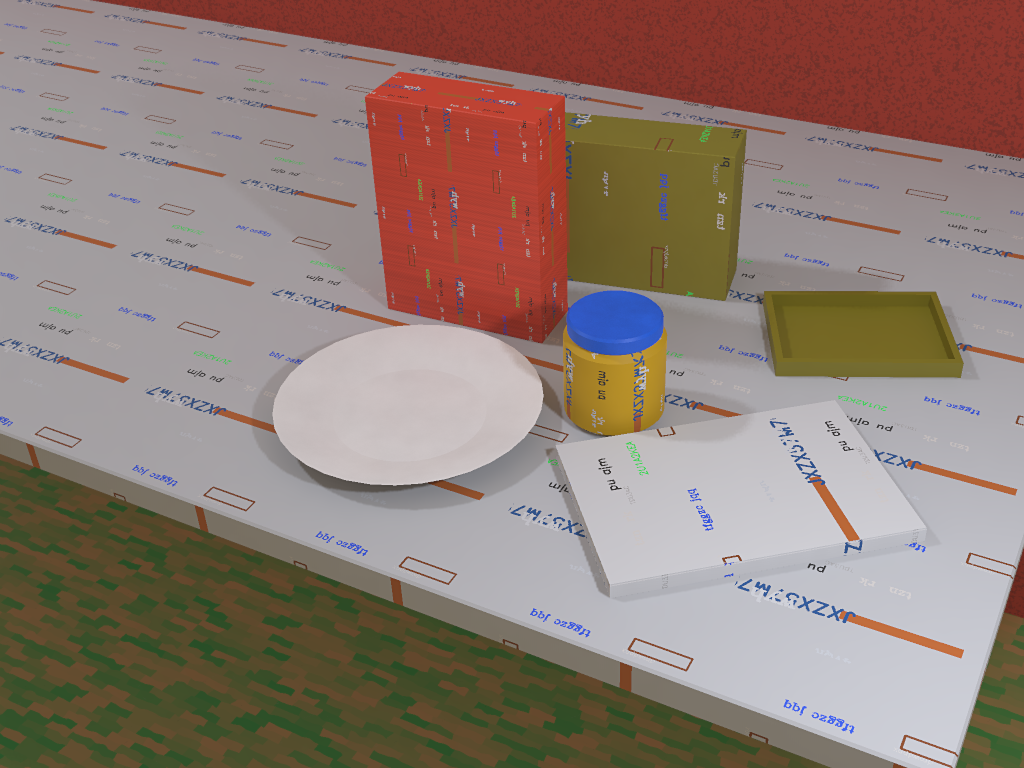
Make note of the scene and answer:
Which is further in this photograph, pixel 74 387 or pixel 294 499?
pixel 74 387

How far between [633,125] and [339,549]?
1.643 feet

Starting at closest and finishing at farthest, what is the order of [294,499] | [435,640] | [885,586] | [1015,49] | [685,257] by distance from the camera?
[885,586]
[294,499]
[685,257]
[1015,49]
[435,640]

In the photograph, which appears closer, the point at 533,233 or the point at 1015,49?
the point at 533,233

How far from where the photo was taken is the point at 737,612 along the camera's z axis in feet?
2.917

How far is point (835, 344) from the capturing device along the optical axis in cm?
114.9

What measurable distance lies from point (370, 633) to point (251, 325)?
2.365 feet

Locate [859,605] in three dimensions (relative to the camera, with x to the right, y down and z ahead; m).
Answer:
(0.243, 0.155, 0.890)

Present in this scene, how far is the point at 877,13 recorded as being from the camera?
4.707 ft

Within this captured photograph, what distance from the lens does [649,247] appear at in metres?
1.212

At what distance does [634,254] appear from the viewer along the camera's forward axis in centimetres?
122.2

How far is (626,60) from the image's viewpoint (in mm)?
1618

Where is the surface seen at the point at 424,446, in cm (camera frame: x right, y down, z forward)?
(-7.2, 5.1, 104.8)

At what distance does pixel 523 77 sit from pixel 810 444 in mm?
844

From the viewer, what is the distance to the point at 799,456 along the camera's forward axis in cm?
100.6

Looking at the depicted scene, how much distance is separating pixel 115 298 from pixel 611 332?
541 millimetres

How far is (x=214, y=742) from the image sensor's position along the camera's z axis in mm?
1661
